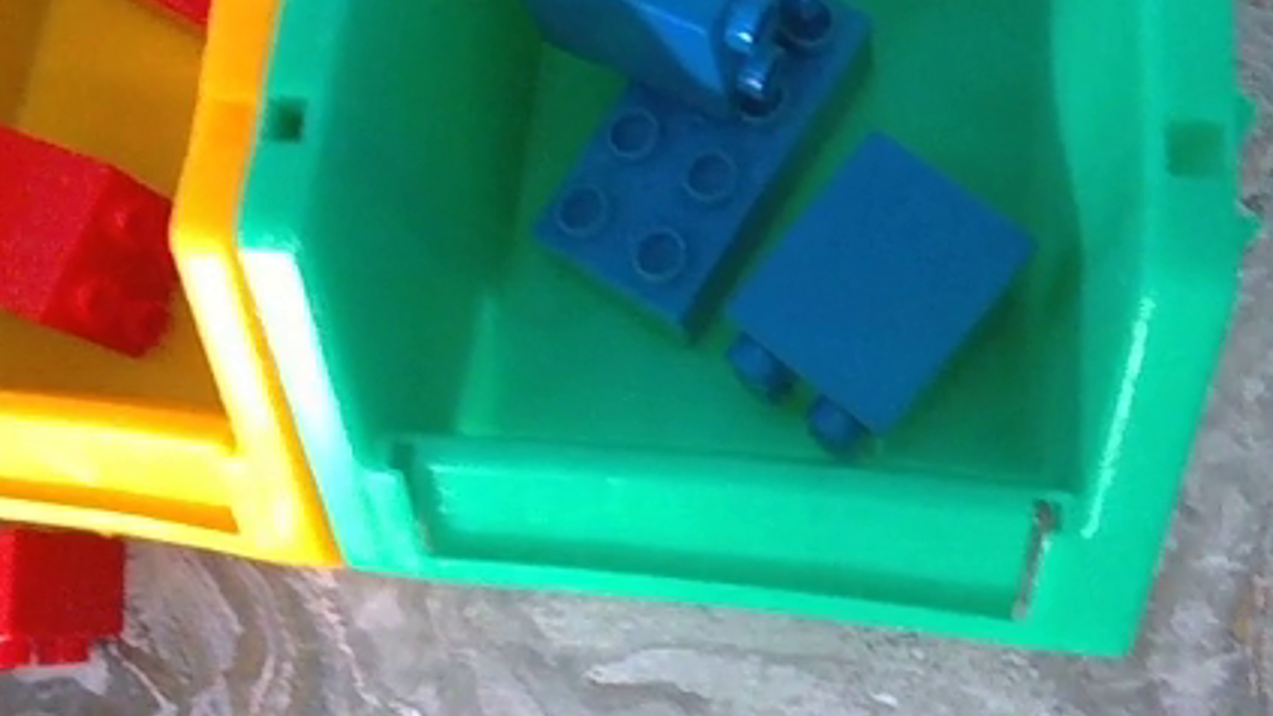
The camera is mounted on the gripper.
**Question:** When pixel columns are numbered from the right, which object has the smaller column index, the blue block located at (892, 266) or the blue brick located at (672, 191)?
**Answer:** the blue block

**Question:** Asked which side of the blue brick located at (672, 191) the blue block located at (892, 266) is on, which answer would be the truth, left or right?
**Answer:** right

